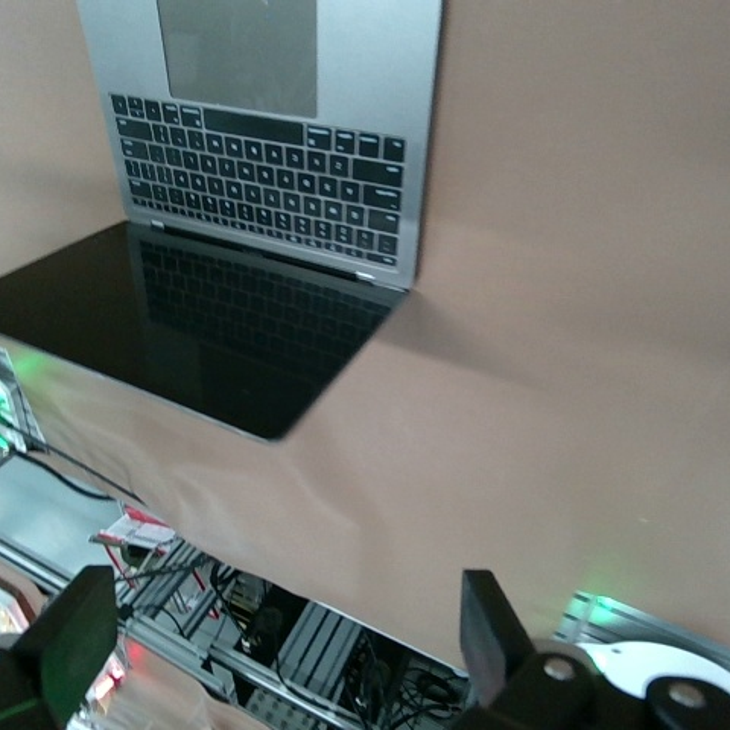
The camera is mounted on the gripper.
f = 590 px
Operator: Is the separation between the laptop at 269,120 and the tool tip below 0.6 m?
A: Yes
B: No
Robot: A: Yes
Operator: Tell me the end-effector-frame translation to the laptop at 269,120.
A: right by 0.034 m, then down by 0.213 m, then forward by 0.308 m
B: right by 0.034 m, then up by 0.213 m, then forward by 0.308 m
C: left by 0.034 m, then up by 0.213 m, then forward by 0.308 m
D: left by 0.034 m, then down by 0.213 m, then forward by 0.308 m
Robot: C: left by 0.034 m, then up by 0.213 m, then forward by 0.308 m
